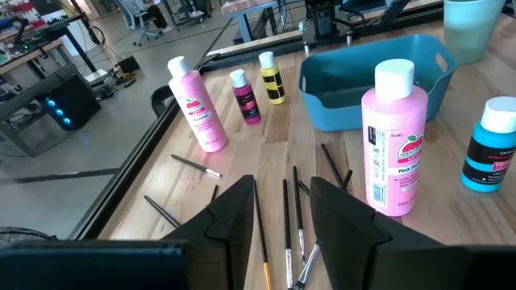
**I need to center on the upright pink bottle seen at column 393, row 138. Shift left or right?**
right

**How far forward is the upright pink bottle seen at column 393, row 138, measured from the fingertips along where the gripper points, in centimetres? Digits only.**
10.7

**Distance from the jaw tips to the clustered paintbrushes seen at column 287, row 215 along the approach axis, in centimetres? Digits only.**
17.1

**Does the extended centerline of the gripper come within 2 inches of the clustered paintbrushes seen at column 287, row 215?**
No

